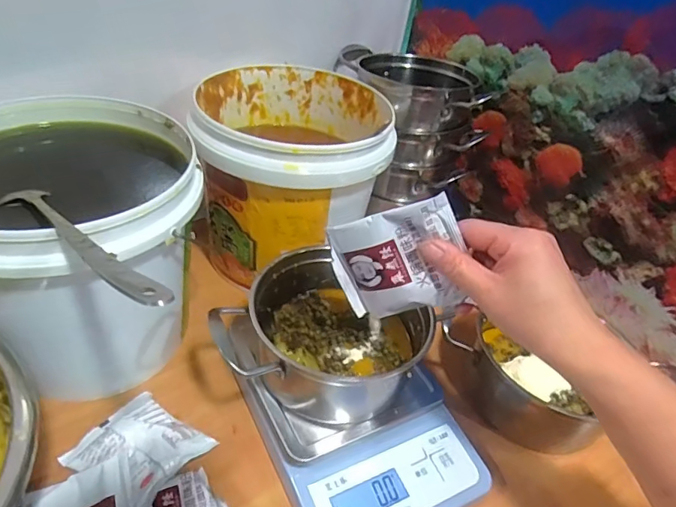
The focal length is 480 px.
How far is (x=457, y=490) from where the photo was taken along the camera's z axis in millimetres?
392

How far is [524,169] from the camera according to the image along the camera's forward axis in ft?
1.983

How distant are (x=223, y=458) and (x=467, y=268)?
0.255 metres

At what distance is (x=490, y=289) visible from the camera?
311mm

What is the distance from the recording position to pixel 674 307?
1.690 ft

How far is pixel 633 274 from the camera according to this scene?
537mm

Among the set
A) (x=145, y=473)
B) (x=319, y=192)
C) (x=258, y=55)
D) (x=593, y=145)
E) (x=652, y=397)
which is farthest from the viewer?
(x=258, y=55)

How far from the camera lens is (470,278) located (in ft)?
1.042

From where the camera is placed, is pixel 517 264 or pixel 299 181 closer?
pixel 517 264

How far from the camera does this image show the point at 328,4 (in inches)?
25.03

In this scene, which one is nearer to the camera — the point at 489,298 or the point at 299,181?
the point at 489,298

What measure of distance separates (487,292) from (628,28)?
0.338 m

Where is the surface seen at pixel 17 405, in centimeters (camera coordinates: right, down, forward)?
(-20.5, 9.7, 29.4)

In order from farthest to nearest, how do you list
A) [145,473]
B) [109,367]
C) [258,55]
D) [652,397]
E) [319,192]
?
[258,55]
[319,192]
[109,367]
[145,473]
[652,397]

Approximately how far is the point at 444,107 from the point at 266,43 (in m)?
0.271

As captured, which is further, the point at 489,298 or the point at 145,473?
the point at 145,473

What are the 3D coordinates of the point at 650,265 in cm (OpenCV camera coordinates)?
(32.0, 1.2, 52.1)

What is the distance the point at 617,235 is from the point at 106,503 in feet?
1.780

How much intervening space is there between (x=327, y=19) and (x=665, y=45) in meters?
0.382

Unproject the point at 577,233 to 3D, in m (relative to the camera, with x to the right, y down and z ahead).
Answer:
(0.271, -0.023, 0.572)

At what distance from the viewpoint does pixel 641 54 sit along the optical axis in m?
0.473

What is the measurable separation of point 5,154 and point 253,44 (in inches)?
14.29

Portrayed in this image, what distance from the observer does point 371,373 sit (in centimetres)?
39.9
